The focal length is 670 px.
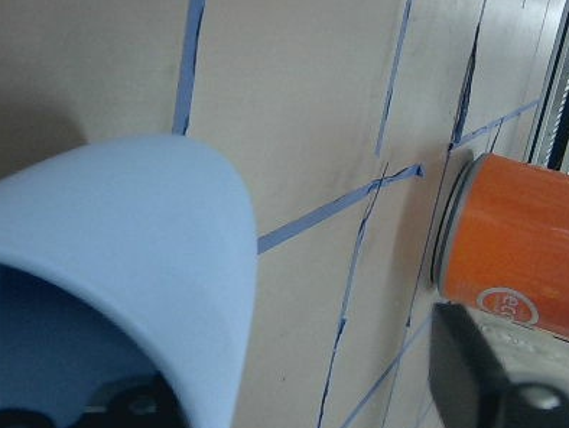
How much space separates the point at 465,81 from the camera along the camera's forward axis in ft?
2.109

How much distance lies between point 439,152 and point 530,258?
0.493 feet

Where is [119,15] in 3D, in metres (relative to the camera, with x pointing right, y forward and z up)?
(-0.050, 0.196, 0.059)

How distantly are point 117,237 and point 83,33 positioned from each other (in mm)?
74

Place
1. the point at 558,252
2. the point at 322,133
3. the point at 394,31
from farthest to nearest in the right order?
the point at 558,252
the point at 394,31
the point at 322,133

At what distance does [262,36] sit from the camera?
27.8cm

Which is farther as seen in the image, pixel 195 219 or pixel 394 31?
pixel 394 31

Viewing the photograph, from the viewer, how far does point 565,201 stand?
0.681 meters

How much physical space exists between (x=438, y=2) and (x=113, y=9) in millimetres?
354

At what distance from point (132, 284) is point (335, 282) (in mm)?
335

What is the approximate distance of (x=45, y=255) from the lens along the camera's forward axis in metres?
0.127

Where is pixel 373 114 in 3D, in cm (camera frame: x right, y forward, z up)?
(5.8, 43.6, 6.5)

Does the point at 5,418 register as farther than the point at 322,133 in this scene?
No

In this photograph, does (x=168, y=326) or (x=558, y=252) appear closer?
(x=168, y=326)

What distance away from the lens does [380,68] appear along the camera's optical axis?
1.386 ft

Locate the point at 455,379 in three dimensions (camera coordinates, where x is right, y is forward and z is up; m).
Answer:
(0.032, 0.129, -0.031)

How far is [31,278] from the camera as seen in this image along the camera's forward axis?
0.183m

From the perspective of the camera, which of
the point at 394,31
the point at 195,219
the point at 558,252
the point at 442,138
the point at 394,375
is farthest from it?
the point at 394,375

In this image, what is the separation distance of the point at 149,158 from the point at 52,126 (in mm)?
32

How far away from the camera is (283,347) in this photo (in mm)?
406

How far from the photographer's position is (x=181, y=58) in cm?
23.1

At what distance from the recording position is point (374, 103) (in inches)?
17.01
